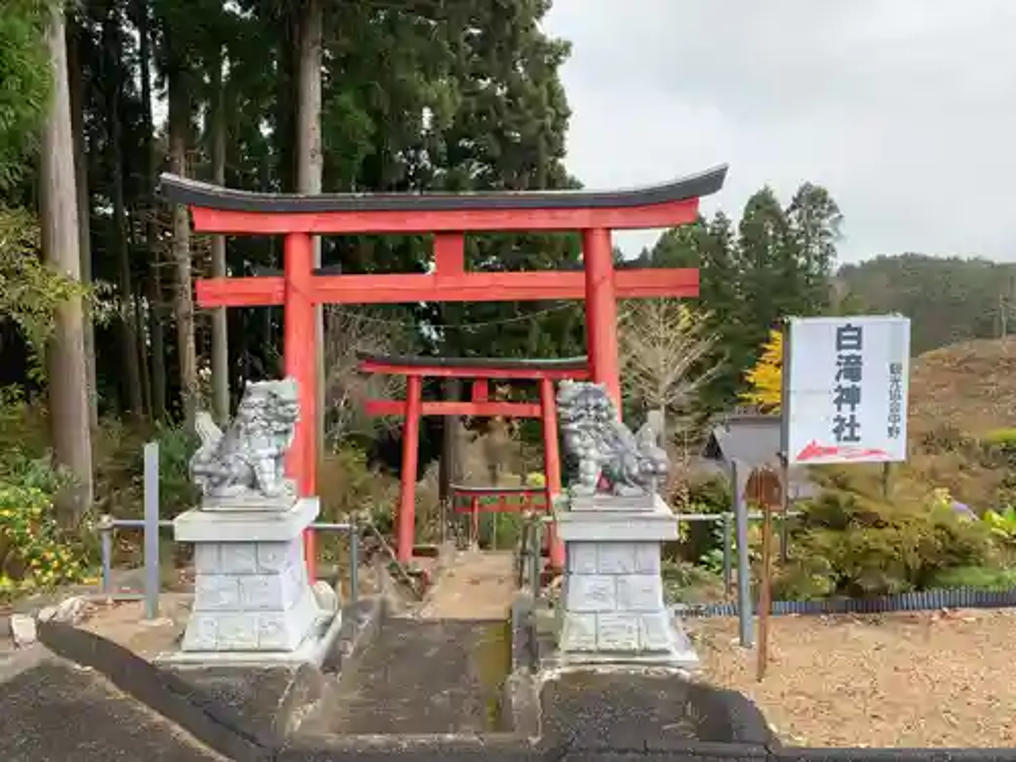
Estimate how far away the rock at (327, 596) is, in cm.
637.7
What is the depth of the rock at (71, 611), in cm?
601.8
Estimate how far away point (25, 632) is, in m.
5.598
